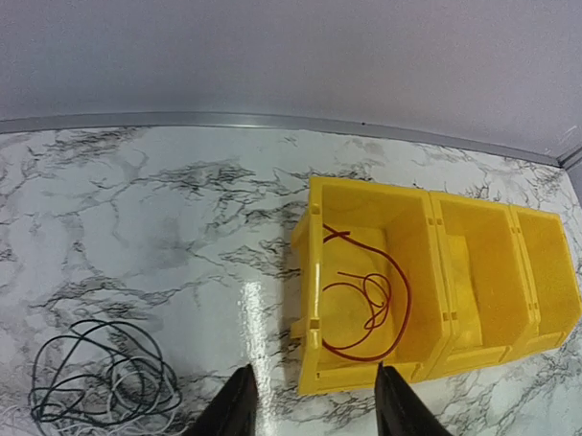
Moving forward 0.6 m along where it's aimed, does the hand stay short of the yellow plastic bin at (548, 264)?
Nope.
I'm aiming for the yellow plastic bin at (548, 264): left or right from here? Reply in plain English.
Relative to the end effector, the yellow plastic bin at (548, 264) falls on the right.
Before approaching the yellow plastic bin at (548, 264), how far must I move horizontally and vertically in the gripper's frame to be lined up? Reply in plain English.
In the gripper's own frame, pointing the fingers straight at the yellow plastic bin at (548, 264) calls for a shift of 0.325 m right and 0.127 m down.
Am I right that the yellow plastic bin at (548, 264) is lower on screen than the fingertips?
Nope.
